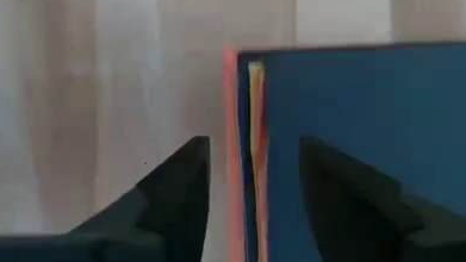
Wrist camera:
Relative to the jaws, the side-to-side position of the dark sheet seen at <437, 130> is 74 millimetres right.
